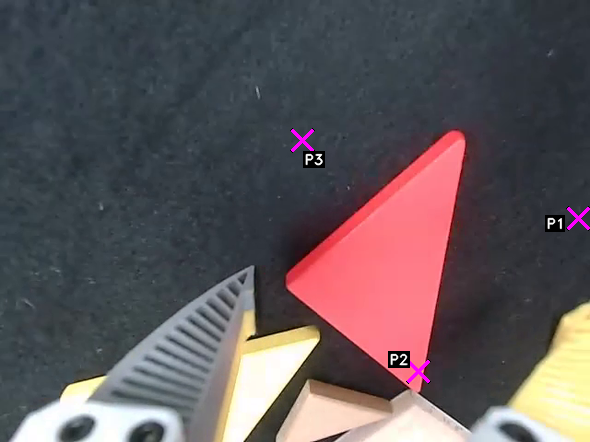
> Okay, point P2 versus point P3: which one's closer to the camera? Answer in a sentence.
Comparing point P2 and point P3, the smaller distance from the camera belongs to point P3.
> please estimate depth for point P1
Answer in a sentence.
The distance from the camera to point P1 comes out to 13.7 cm.
